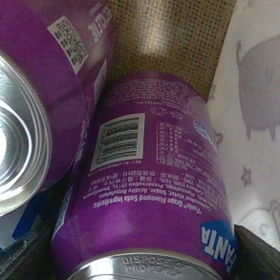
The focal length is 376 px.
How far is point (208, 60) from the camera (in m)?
0.188
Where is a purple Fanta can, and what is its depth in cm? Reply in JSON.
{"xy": [146, 199], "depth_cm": 10.6}
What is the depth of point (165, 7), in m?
0.176
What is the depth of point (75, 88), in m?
0.097
